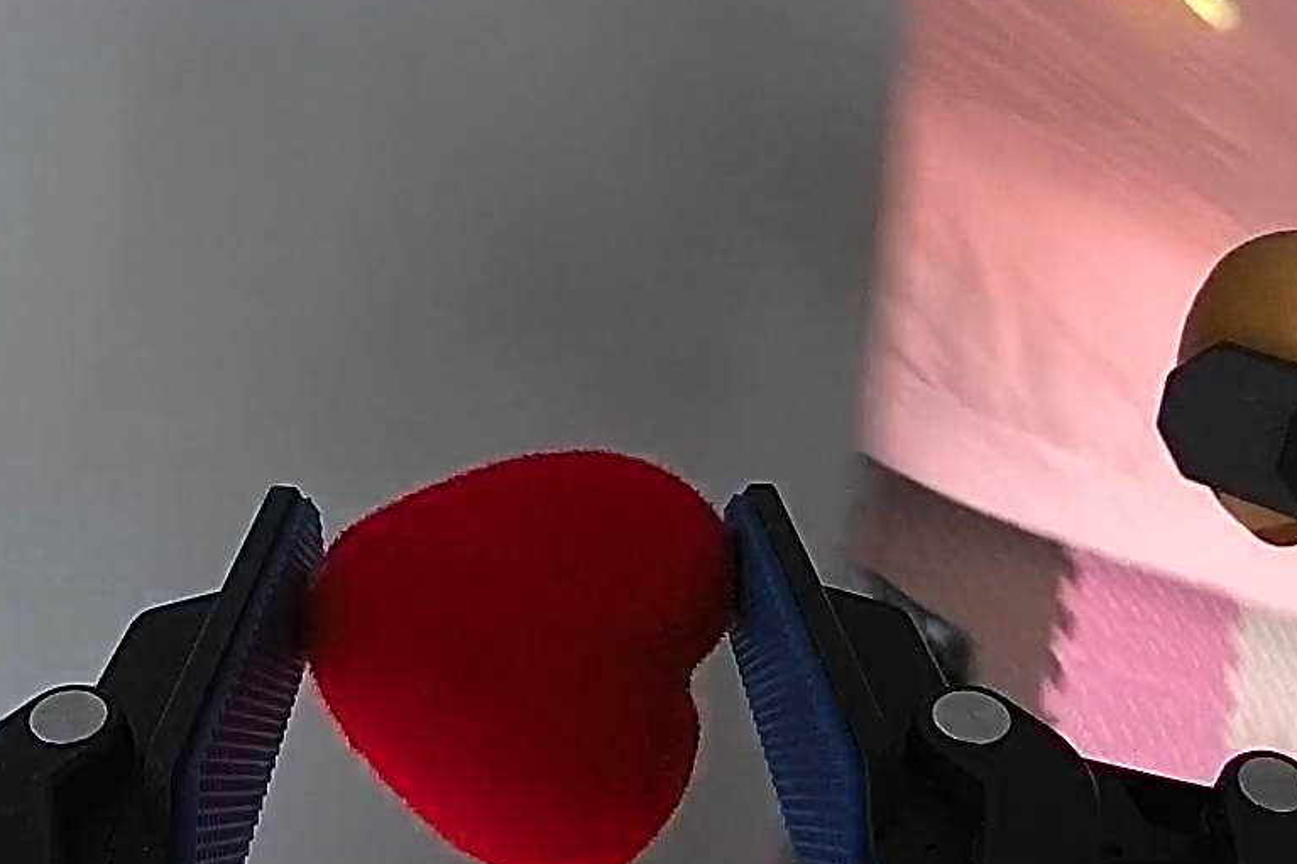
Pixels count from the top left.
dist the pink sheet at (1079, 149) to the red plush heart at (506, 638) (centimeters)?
about 82.7 cm
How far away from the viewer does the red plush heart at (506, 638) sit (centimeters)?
about 10.1 cm
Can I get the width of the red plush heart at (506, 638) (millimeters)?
about 41 mm
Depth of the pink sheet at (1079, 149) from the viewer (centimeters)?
about 77.4 cm
